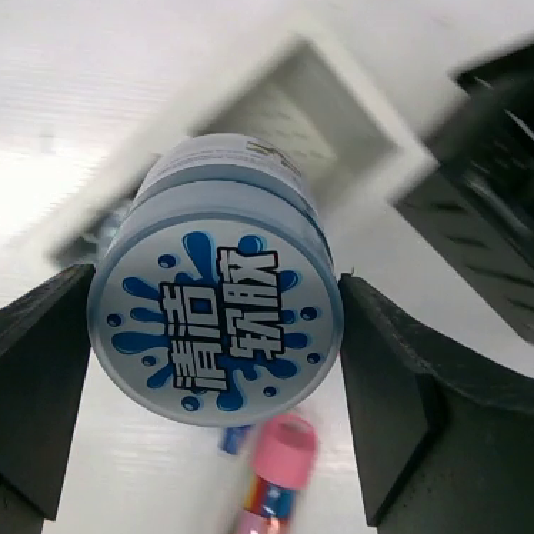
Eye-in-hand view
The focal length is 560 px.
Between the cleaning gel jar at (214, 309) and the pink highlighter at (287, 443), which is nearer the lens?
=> cleaning gel jar
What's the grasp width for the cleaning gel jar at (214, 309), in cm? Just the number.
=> 6.0
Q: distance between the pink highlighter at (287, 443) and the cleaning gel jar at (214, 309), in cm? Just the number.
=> 28.3
